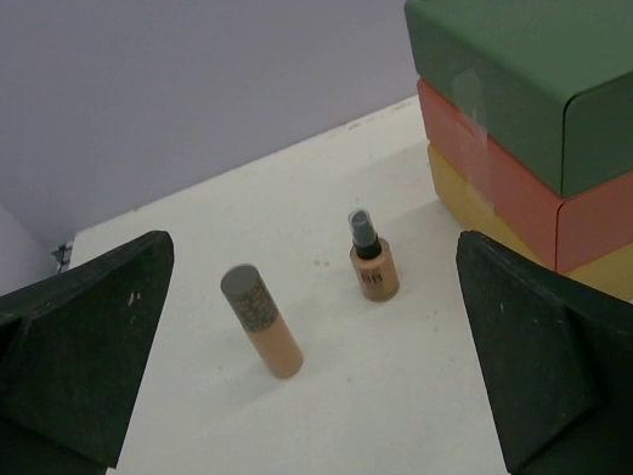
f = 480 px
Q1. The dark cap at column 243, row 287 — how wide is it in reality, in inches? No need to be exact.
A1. Maybe 1in.

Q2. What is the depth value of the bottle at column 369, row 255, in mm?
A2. Roughly 405mm from the viewpoint.

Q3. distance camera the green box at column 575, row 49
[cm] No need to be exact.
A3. That's 26cm.

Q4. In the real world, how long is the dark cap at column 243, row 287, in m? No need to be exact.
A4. I'd put the dark cap at column 243, row 287 at 0.05m.

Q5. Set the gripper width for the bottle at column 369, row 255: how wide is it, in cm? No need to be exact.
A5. My estimate is 3cm.

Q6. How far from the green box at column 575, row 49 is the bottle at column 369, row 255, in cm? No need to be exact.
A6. Best guess: 22cm.

